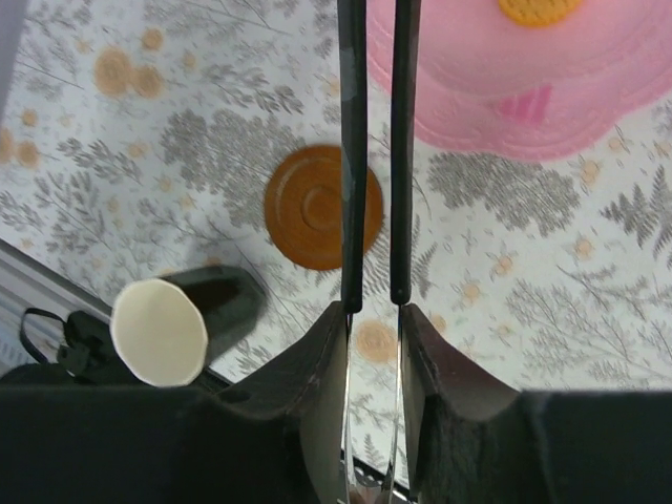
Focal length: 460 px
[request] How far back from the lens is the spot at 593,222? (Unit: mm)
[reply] 334mm
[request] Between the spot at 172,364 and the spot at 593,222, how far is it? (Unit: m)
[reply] 0.337m
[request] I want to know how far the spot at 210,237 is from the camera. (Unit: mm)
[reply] 452mm
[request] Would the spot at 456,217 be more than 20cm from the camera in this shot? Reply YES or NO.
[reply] YES
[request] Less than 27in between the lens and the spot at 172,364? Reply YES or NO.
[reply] YES
